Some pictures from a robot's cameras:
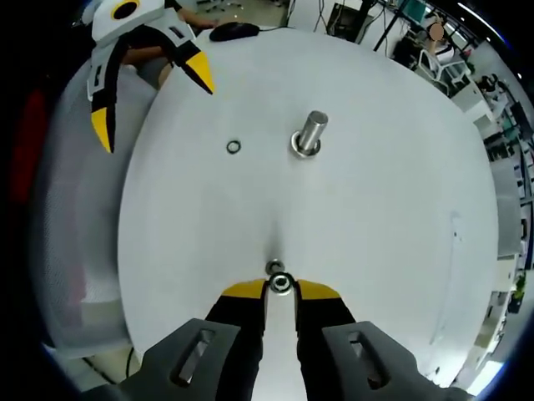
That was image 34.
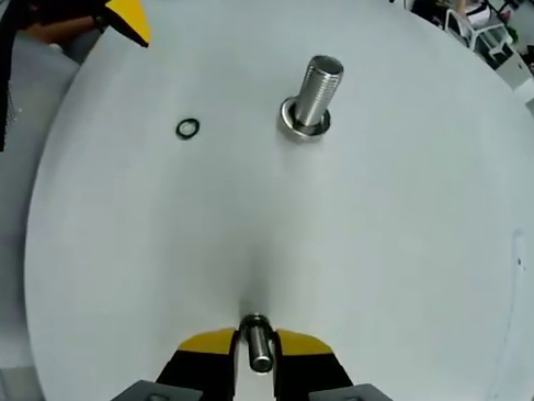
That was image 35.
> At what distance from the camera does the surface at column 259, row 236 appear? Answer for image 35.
0.144 meters
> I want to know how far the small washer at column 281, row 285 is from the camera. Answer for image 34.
0.117 meters
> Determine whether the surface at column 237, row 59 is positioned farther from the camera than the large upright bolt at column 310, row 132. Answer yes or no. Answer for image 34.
Yes
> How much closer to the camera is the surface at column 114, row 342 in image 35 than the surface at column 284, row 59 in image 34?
0.127 meters
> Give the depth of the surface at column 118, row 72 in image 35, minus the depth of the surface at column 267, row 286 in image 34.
0.081 meters
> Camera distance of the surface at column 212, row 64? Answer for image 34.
0.231 meters
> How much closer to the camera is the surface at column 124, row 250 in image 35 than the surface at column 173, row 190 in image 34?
0.056 meters
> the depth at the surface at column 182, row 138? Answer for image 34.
0.201 meters
